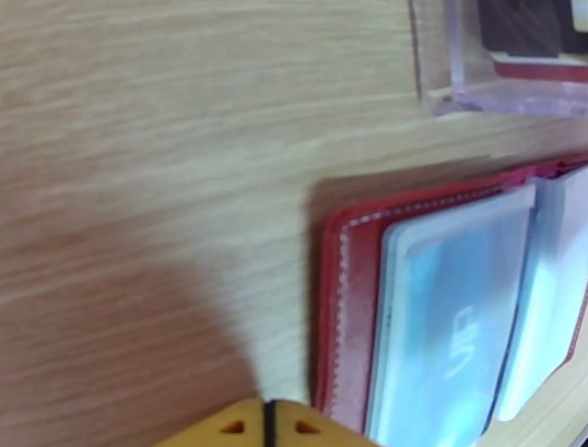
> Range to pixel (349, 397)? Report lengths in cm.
10.1 centimetres.
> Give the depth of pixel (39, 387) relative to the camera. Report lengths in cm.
7.1 centimetres.
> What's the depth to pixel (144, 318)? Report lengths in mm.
78 millimetres.
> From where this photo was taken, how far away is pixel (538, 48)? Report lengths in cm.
8.8 centimetres.
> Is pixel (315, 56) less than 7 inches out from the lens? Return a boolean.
True
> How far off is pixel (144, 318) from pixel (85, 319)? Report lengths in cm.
1.1 centimetres.
